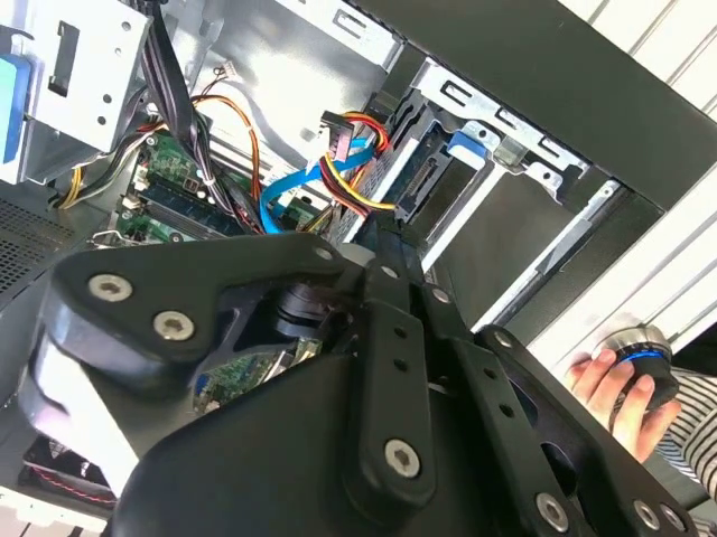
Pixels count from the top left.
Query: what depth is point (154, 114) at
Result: 30.6 centimetres
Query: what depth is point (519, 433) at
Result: 7.9 centimetres
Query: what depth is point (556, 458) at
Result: 9.8 centimetres
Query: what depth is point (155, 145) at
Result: 33.8 centimetres
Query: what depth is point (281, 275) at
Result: 9.7 centimetres
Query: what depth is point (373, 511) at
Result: 5.9 centimetres
